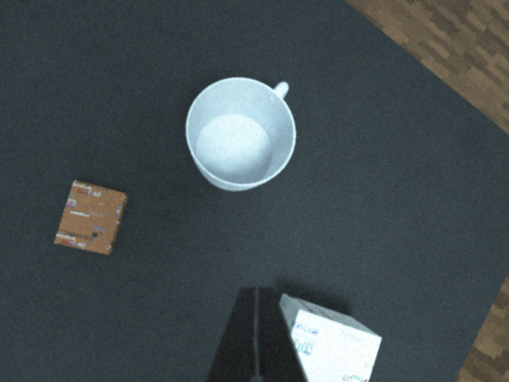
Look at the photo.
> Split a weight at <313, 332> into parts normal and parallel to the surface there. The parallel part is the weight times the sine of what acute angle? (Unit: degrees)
~0 deg
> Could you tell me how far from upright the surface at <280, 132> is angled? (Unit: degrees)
~3 deg
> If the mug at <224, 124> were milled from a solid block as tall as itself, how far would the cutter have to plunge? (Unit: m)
~0.076 m
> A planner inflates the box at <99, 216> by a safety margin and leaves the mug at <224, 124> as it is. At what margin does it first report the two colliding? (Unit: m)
~0.078 m
